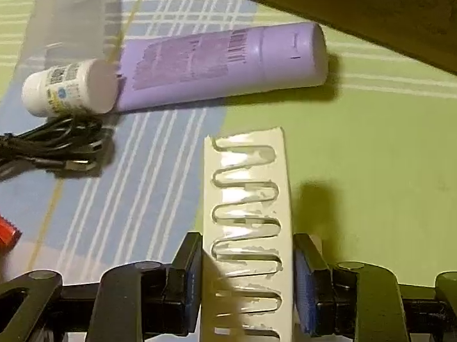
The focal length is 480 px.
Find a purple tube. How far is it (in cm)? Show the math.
Pixel: (210, 64)
Edge pixels: (214, 32), (223, 97)
Size in the image = √((223 - 214)² + (97 - 32)²) = 66 px
Actual size ≈ 3.0 cm
Distance from the camera = focal length · actual size / size in the image = 480 · 3.0 / 66 = 21.8 cm
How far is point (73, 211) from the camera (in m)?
0.22
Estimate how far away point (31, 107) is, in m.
0.23
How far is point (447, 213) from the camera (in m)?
0.18
